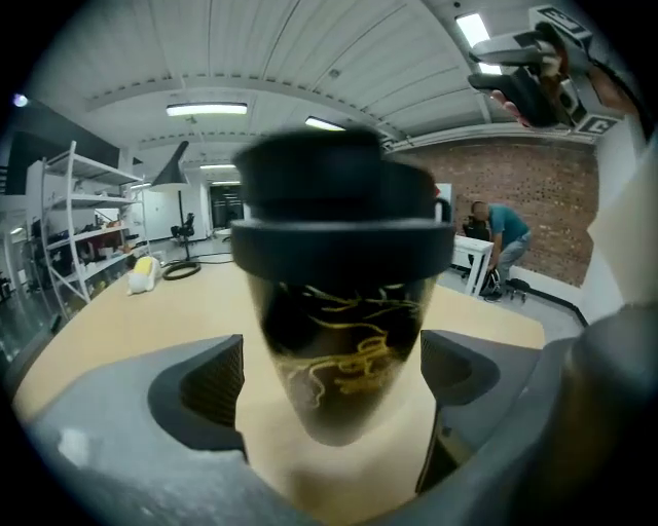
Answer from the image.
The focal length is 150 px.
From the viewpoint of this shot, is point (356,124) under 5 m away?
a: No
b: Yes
b
